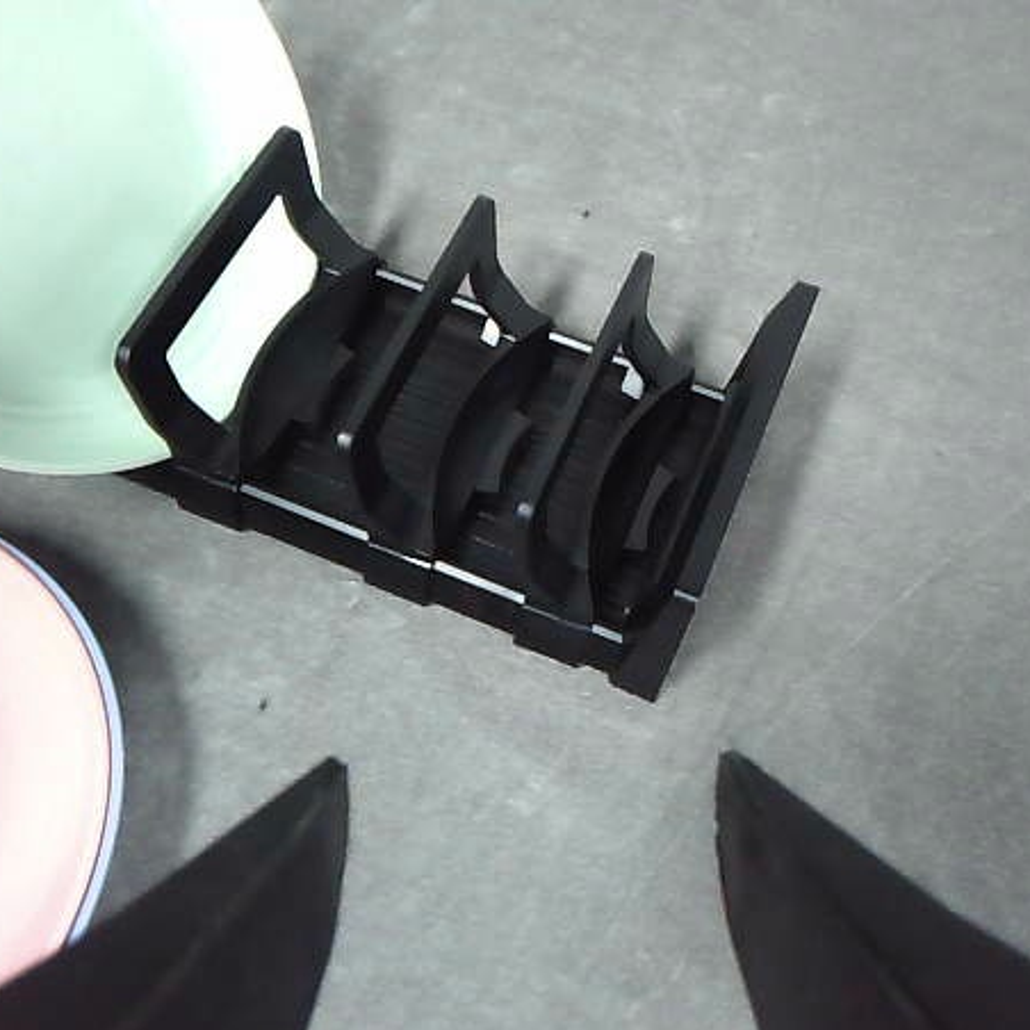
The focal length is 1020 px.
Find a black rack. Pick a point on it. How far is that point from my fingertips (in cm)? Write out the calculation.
Where the fingertips would meet: at (539, 790), depth: about 12.3 cm
Black rack: at (536, 479), depth: about 28.6 cm
Ahead = object depth - fingertip depth = 28.6 - 12.3 = 16.3 cm
Right of the fingertips: about 0.1 cm
Down from the fingertips: about -4.8 cm
Straight-line distance = sqrt(ahead^2 + right^2 + down^2) = sqrt(16.3^2 + 0.1^2 + (-4.8)^2) = 17.0 cm
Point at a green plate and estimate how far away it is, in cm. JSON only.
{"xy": [7, 165], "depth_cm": 32.3}
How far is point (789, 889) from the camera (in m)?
0.094
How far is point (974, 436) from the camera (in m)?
0.389
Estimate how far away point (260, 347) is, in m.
0.358
